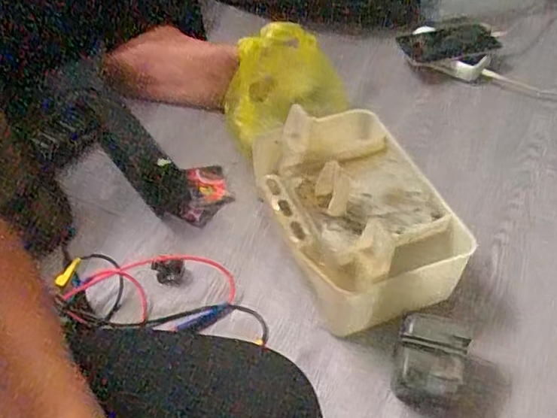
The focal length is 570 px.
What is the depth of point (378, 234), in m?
0.583
